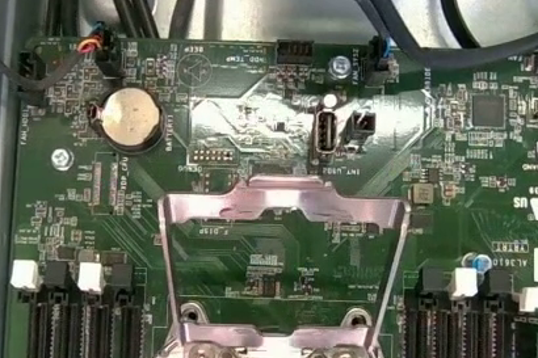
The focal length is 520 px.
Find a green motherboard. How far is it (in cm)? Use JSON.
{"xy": [518, 163], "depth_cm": 17.8}
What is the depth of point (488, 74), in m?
0.180
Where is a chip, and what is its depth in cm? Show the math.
Position in the image: (486, 106)
Endpoints: (471, 111), (504, 111)
Size in pixels = 504 − 471 = 33 px
Actual size ≈ 1.1 cm
Distance = focal length × actual size ÷ size in pixels = 520 × 1.1 ÷ 33 = 17.3 cm
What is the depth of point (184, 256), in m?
0.176
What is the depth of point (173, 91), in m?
0.180
